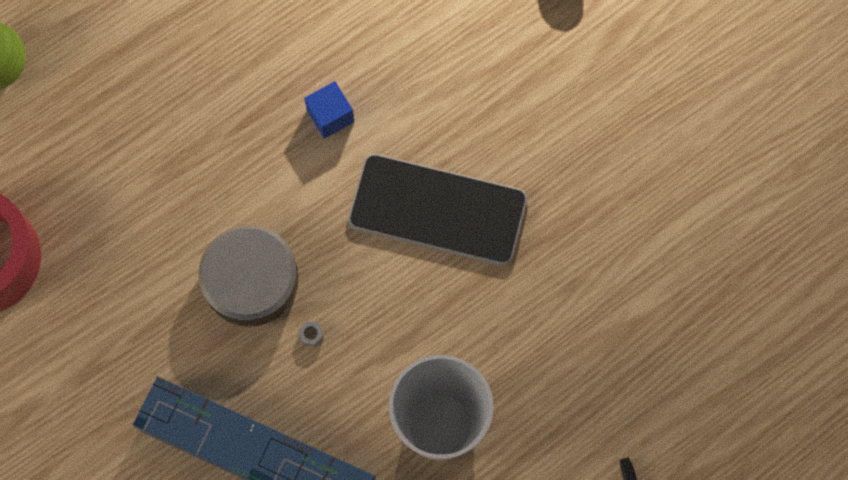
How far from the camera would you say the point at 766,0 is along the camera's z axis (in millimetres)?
1459

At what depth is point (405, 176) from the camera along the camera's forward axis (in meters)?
1.403

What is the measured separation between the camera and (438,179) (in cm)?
140.2

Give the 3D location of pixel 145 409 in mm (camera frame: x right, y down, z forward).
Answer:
(-235, 143, 1316)

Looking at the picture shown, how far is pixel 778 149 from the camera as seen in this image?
4.654 feet

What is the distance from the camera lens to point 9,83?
4.621 feet

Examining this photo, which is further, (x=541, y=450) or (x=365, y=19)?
(x=365, y=19)

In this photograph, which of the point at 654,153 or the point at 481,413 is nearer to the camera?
the point at 481,413

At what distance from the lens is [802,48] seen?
1.446 metres

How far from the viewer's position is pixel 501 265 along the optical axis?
4.540 ft

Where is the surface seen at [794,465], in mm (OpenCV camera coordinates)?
(318, 193, 1340)

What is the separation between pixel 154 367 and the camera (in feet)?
4.472

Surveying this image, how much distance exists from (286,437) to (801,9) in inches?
24.42

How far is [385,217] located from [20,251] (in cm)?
31.8

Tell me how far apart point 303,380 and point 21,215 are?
0.283 metres

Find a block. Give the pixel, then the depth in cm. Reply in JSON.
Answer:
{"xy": [329, 109], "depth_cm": 139.4}

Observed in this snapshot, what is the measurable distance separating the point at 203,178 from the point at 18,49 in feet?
0.660

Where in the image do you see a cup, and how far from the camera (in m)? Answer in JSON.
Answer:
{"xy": [441, 407], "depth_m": 1.349}

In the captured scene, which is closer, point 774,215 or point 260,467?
point 260,467
